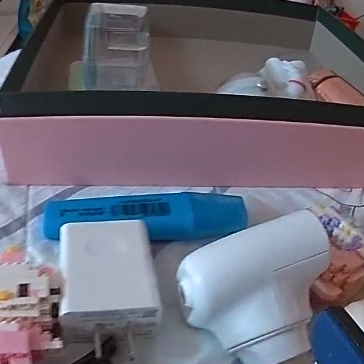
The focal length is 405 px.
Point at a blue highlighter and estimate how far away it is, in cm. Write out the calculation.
Location: (150, 214)
Endpoints: (43, 222), (247, 214)
Size in the image = sqrt((247 - 43)^2 + (222 - 214)^2) = 204 px
Actual size: about 10.4 cm
Depth = focal length * actual size / size in the image = 405 * 10.4 / 204 = 20.6 cm
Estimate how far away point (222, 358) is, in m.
0.15
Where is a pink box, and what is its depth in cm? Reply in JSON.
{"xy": [215, 152], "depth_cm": 22.1}
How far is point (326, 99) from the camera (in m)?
0.26
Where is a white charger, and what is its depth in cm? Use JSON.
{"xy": [107, 279], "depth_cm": 15.8}
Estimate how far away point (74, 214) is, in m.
0.20
